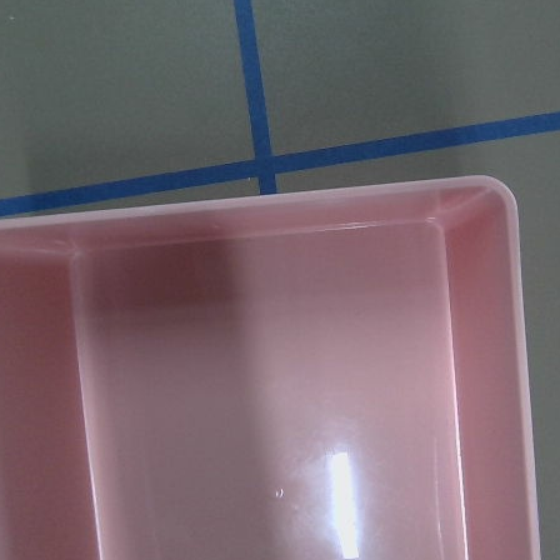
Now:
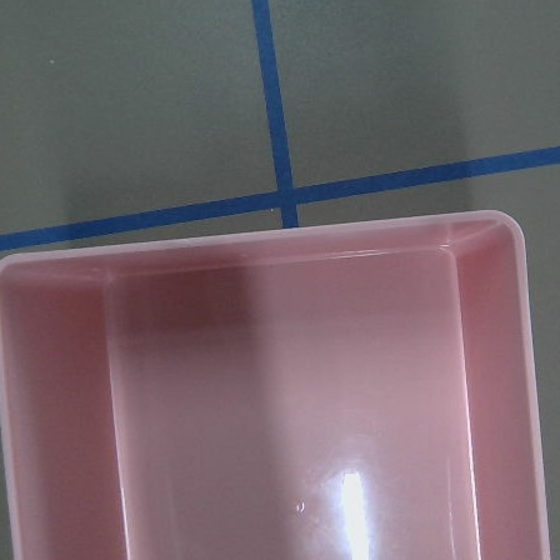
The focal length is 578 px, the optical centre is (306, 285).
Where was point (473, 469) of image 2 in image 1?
[460, 452]
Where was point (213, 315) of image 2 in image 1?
[187, 292]
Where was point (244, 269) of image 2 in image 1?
[220, 243]
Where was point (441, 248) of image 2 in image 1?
[429, 219]
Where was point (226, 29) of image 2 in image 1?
out of view
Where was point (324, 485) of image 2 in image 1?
[304, 470]
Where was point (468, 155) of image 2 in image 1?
[458, 121]
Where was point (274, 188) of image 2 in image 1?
[251, 156]
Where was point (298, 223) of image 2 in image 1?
[277, 191]
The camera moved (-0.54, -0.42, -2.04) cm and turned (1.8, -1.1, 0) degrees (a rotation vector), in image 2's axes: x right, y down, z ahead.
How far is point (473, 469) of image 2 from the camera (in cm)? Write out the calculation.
Match in image 1: (460, 452)
Lens distortion: small
Corrected for the turn = (460, 452) rotated by (-1.8, 1.1, 0) degrees = (474, 473)
Disparity in y = 473 - 469 = 4 px, too small to triangulate
Estimated depth ≈ 35.4 cm
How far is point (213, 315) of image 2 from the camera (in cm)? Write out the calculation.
Match in image 1: (187, 292)
Lens distortion: small
Corrected for the turn = (187, 292) rotated by (-1.8, 1.1, 0) degrees = (198, 310)
Disparity in x = 198 - 213 = -15 px
Pixels from centre = 198 - 306 = -108 px
Depth = (focal length × move right - pixels from centre × move ahead) / disparity = (578 × (-0.54) - (-108) × (-2.04)) / (-15) = (-312.12 - 220.32) / (-15) = -532.44 / (-15) = 35.5 cm
